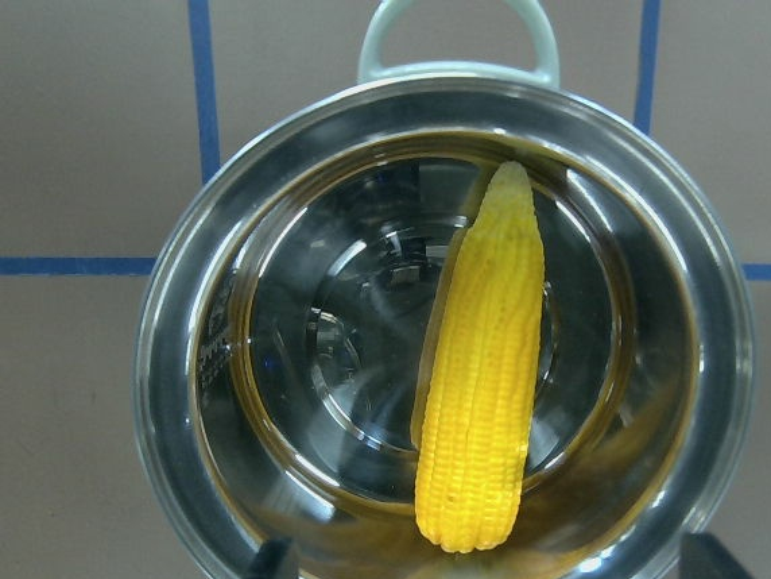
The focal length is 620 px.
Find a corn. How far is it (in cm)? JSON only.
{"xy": [477, 412], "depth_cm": 27.9}
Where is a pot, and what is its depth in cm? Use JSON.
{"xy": [298, 270], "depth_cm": 30.7}
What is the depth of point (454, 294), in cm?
28.3
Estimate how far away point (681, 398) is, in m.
0.269
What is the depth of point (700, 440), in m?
0.262
